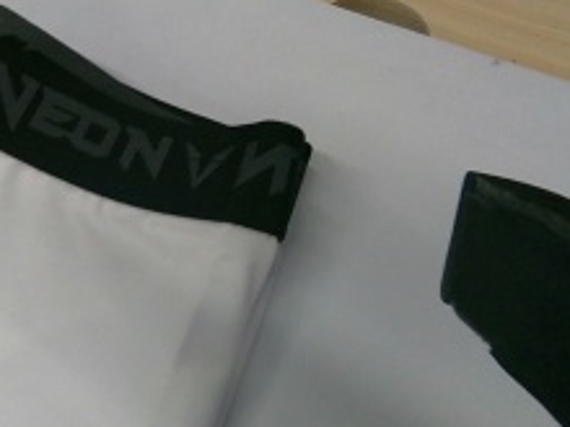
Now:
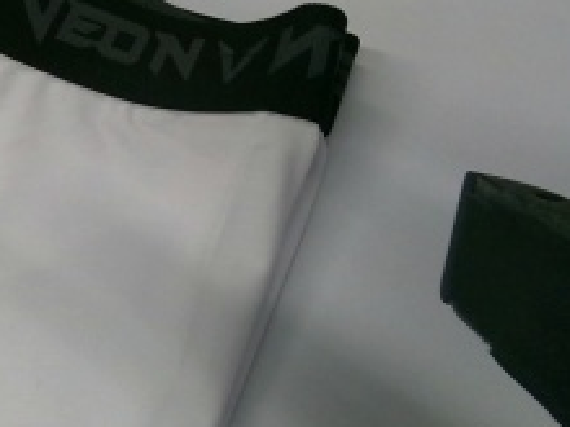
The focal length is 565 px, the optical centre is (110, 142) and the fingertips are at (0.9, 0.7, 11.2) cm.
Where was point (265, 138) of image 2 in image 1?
[229, 249]
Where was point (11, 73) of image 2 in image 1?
out of view
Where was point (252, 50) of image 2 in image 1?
[219, 156]
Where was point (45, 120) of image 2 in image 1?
[15, 207]
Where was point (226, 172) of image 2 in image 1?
[192, 278]
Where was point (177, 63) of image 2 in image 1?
[146, 161]
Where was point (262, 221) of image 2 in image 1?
[224, 327]
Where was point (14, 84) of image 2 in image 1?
out of view
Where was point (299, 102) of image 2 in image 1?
[261, 216]
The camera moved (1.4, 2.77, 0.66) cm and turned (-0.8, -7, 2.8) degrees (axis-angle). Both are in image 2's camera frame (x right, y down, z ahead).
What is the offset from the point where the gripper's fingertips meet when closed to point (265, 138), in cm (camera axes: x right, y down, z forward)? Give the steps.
In image 1: (229, 249)
Lens distortion: small
Corrected for the turn = (229, 249) rotated by (0.8, 7, -2.8) degrees = (308, 237)
Parallax in y = 237 - 138 = 99 px
Pixels from centre = 237 - 142 = 95 px
Depth = (focal length * move down - pixels from centre * move ahead) / parallax = (565 * 2.77 - 95 * 0.66) / 99 = (1565.05 - 62.7) / 99 = 1502.35 / 99 = 15.2 cm
Right of the camera = (x - centre x) * depth / focal length = (265 - 110) * 15.2 / 565 = 4.2 cm
Down from the camera = (y - centre y) * depth / focal length = (138 - 142) * 15.2 / 565 = -0.1 cm
Offset = (right, down, depth) - fingertips = (4.2, -0.1, 15.2) - (0.9, 0.7, 11.2) = (3.3, -0.8, 4.0) cm
Would the fingertips close on that exact spot? no
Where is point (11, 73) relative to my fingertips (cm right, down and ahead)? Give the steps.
In image 1: out of view, so can't triangulate
Estimated depth ≈ 19.5 cm
Right of the camera = (x - centre x) * depth / focal length = (11 - 110) * 19.5 / 565 = -3.4 cm
Down from the camera = (y - centre y) * depth / focal length = (73 - 142) * 19.5 / 565 = -2.4 cm
Offset = (right, down, depth) - fingertips = (-3.4, -2.4, 19.5) - (0.9, 0.7, 11.2) = (-4.3, -3.1, 8.3) cm
Would the fingertips close on that exact spot? no
